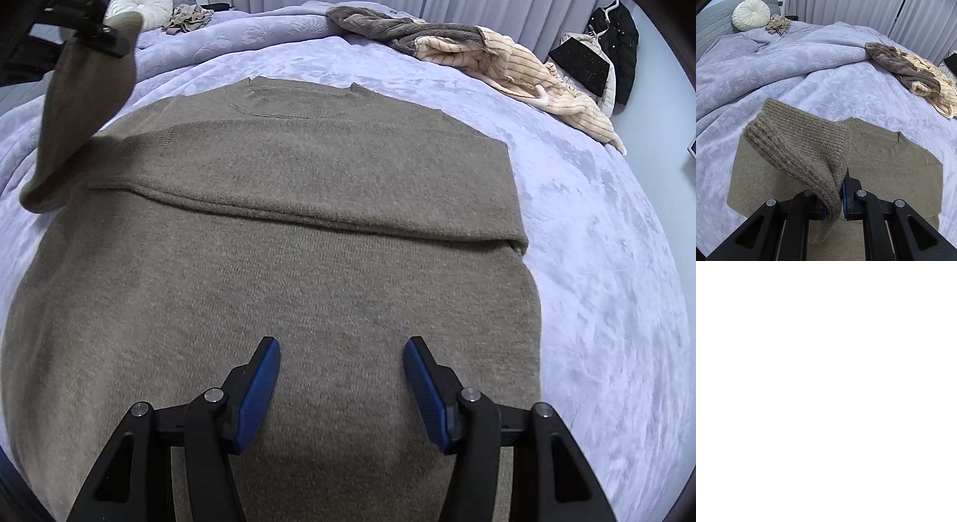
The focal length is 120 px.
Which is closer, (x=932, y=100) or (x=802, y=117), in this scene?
(x=802, y=117)

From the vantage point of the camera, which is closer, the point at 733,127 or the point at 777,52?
the point at 733,127

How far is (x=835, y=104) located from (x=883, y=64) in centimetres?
33.0

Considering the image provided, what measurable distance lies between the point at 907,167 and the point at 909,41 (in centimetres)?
161.0

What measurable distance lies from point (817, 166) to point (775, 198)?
0.16m

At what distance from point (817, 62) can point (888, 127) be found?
299 mm

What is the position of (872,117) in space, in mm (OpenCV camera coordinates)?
(118, -36, 303)

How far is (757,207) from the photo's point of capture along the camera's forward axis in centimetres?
16.9

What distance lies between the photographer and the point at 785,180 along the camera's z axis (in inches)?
7.89

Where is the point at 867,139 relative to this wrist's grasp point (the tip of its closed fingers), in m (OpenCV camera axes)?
(0.084, -0.022, 0.141)

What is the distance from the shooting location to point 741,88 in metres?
0.27

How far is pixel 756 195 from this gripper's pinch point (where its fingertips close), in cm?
16.7

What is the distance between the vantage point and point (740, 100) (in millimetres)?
270

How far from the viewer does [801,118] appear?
8.6 cm

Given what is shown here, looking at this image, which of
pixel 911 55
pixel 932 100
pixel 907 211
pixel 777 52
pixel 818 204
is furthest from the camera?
pixel 911 55

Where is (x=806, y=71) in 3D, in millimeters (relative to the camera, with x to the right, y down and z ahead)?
(-67, -189, 367)

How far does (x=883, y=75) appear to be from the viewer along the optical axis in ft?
1.45

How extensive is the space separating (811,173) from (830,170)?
0.02 m

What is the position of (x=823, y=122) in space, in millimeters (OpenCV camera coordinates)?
(-2, -5, 90)

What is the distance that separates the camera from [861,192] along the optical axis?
0.07m

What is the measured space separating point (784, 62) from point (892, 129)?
35.9 cm

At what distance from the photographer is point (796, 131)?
3.27 inches

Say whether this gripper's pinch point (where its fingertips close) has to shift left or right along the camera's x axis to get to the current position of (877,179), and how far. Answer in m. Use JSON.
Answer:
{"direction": "right", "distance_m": 0.093}

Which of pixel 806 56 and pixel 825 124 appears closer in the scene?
pixel 825 124

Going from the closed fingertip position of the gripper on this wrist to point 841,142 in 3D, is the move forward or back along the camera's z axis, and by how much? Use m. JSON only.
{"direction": "back", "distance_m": 0.036}

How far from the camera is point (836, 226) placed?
169 mm

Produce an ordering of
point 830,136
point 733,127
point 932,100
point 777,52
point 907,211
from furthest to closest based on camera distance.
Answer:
point 932,100 > point 777,52 > point 733,127 > point 830,136 > point 907,211
